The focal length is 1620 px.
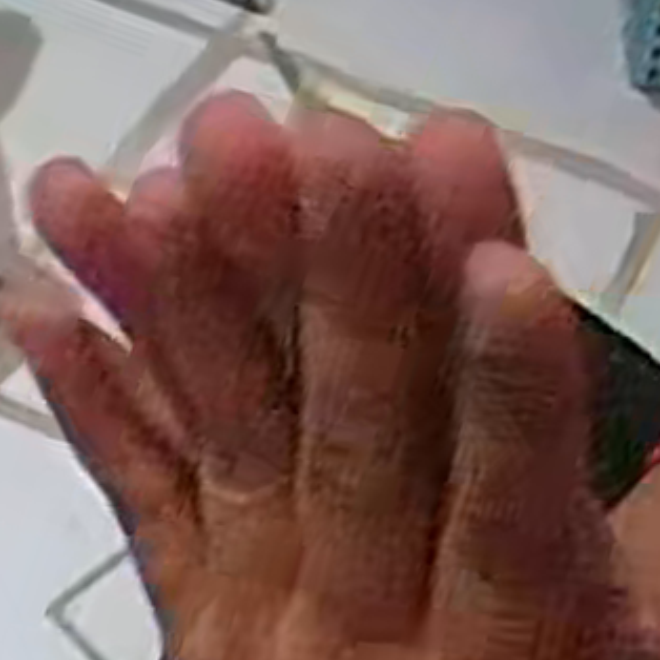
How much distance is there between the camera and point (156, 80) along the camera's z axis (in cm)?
113.0

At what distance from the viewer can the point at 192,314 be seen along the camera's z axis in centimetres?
22.1

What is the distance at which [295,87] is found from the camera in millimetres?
1047

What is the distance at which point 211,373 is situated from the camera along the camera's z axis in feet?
0.735

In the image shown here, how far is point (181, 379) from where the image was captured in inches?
8.98

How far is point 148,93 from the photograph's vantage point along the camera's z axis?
1.141m

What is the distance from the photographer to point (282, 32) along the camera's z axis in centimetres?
111.2

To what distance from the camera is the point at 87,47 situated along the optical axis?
111.7 centimetres

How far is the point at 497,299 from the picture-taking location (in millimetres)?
184
